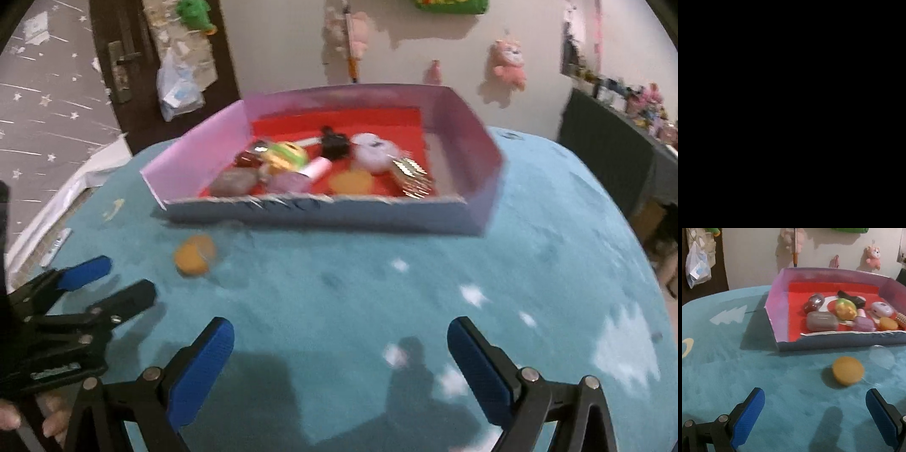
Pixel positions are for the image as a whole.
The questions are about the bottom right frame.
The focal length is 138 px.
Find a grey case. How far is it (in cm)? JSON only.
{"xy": [821, 321], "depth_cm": 20.5}
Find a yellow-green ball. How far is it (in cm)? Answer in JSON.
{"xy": [845, 308], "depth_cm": 22.4}
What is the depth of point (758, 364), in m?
0.170
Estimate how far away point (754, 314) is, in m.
0.255
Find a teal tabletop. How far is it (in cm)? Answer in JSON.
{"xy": [726, 379], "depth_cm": 14.9}
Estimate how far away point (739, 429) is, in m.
0.064
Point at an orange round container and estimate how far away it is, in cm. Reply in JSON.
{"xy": [848, 372], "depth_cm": 15.1}
